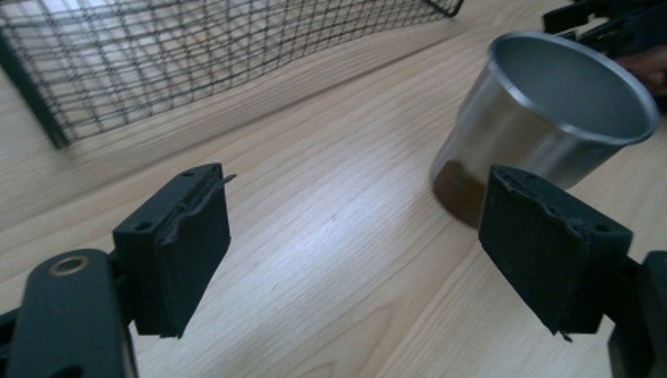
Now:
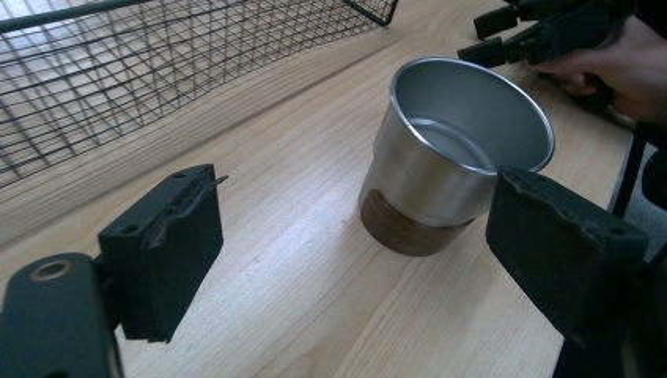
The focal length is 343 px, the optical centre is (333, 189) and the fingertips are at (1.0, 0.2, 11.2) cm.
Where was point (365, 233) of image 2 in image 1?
[437, 205]
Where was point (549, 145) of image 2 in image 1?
[649, 120]
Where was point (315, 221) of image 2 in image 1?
[388, 188]
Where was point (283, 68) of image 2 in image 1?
[355, 49]
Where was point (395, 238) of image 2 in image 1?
[470, 210]
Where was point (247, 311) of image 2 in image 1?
[327, 262]
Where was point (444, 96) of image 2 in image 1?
[536, 71]
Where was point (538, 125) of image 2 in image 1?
[635, 102]
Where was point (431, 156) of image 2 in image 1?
[529, 119]
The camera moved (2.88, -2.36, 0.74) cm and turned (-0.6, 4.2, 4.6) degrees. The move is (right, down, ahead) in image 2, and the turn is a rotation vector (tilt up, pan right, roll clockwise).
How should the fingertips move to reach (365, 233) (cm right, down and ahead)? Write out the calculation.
Match in image 1: (437, 205)
Lens distortion: small
Without the rotation = (437, 205) rotated by (0.6, -4.2, -4.6) degrees = (411, 194)
Shift in x = 411 − 365 = 46 px
Pixels from centre = 411 − 333 = 78 px
Depth = (focal length × move right − pixels from centre × move ahead) ÷ shift = (343 × 2.88 − 78 × 0.74) ÷ 46 = (987.84 − 57.72) ÷ 46 = 930.12 ÷ 46 = 20.2 cm
Right of the camera = (x − centre x) × depth ÷ focal length = (365 − 333) × 20.2 ÷ 343 = 1.9 cm
Down from the camera = (y − centre y) × depth ÷ focal length = (233 − 189) × 20.2 ÷ 343 = 2.6 cm
From the fingertips = (right, down, depth) − fingertips = (1.9, 2.6, 20.2) − (1.0, 0.2, 11.2) = (0.9, 2.4, 9.0) cm
Between the fingers? no
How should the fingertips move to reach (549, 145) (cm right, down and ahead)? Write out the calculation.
Match in image 1: (649, 120)
Lens distortion: small
Without the rotation = (649, 120) rotated by (0.6, -4.2, -4.6) degrees = (600, 98)
Shift in x = 600 − 549 = 51 px
Pixels from centre = 600 − 333 = 267 px
Depth = (focal length × move right − pixels from centre × move ahead) ÷ shift = (343 × 2.88 − 267 × 0.74) ÷ 51 = (987.84 − 197.58) ÷ 51 = 790.26 ÷ 51 = 15.5 cm
Right of the camera = (x − centre x) × depth ÷ focal length = (549 − 333) × 15.5 ÷ 343 = 9.8 cm
Down from the camera = (y − centre y) × depth ÷ focal length = (145 − 189) × 15.5 ÷ 343 = -2.0 cm
From the fingertips = (right, down, depth) − fingertips = (9.8, -2.0, 15.5) − (1.0, 0.2, 11.2) = (8.8, -2.2, 4.3) cm
Between the fingers? no
